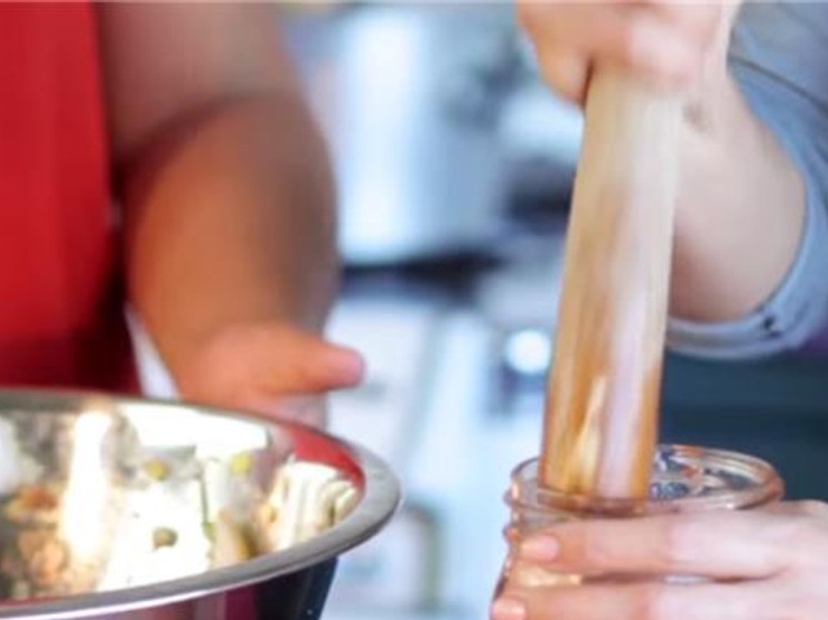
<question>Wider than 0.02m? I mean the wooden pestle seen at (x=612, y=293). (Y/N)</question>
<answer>Y</answer>
